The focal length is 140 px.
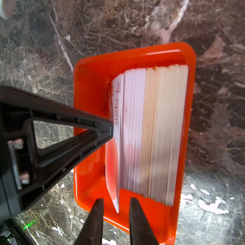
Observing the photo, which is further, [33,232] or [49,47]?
[33,232]

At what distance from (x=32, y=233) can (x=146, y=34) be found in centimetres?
37.4

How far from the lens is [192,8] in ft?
0.38

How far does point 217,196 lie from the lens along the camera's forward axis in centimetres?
11.7

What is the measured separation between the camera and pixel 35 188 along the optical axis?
0.08 m

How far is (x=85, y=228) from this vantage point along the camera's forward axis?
0.209 feet

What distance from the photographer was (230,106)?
10.9 centimetres

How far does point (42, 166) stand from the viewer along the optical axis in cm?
9.3

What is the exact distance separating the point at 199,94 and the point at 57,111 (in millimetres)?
110

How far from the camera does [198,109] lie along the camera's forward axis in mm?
119

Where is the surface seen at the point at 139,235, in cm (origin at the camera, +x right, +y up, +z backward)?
(0.8, -4.7, -6.1)

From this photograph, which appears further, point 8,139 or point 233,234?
point 233,234

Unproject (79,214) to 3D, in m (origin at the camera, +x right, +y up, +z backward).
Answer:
(-0.064, -0.126, -0.194)

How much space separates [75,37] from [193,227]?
230 millimetres

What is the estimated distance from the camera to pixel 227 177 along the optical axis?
4.46 inches

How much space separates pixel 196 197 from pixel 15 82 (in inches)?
12.34
